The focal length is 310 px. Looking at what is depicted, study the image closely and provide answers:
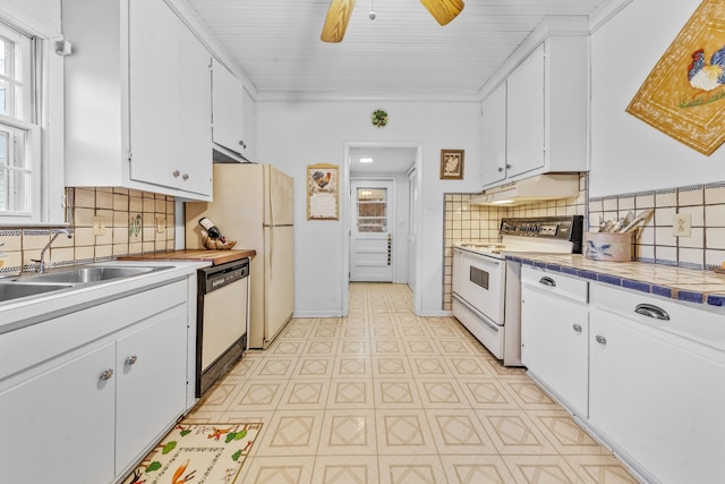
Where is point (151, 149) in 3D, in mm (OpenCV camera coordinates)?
(-1119, -492, 1641)

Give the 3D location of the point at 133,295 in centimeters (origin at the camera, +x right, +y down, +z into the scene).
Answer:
(-91, 21, 123)

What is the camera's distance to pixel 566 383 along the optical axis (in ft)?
5.43

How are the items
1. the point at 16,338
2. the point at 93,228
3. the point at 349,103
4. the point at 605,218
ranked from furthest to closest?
the point at 349,103
the point at 605,218
the point at 93,228
the point at 16,338

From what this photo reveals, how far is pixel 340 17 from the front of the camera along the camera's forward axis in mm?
1720

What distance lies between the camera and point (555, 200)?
258 centimetres

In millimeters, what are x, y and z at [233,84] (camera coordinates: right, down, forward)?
(-1111, -1360, 2676)

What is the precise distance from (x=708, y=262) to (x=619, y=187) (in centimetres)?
65

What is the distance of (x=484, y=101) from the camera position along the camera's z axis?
3.26 m

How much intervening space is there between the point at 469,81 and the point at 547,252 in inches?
71.5

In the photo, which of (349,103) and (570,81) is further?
(349,103)

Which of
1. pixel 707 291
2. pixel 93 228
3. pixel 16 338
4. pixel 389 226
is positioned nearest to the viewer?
pixel 16 338

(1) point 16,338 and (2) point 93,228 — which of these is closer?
(1) point 16,338

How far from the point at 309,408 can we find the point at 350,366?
1.83ft

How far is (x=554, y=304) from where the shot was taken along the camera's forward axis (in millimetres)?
1765

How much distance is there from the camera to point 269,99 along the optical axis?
10.8 feet

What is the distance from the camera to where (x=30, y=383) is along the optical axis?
84 centimetres

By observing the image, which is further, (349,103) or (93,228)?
(349,103)

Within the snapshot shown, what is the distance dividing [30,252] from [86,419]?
859mm

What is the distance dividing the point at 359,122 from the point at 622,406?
121 inches

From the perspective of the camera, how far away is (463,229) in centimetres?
344

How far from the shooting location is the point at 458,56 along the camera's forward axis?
8.57 ft

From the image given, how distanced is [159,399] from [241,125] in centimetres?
230
